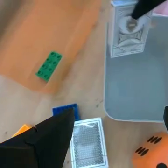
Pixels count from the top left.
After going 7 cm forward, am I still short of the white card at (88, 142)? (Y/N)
Y

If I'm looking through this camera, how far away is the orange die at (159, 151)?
around 22.1 cm

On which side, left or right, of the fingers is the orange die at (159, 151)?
right

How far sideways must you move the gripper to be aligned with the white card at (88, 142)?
4.0 cm left

